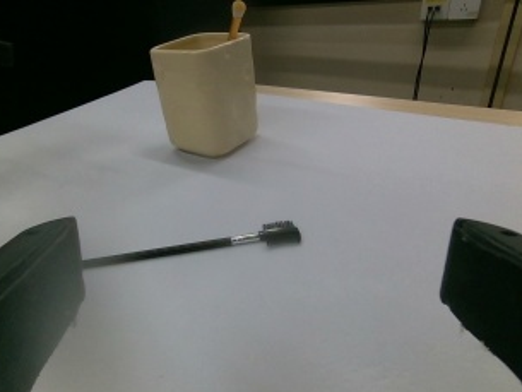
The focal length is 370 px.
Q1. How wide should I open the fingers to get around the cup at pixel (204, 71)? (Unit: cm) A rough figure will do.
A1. 10 cm

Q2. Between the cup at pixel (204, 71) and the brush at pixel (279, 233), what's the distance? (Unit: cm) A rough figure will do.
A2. 17 cm

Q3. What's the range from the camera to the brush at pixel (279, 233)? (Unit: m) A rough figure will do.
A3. 0.27 m

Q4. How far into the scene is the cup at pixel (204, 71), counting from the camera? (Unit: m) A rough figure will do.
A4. 0.34 m

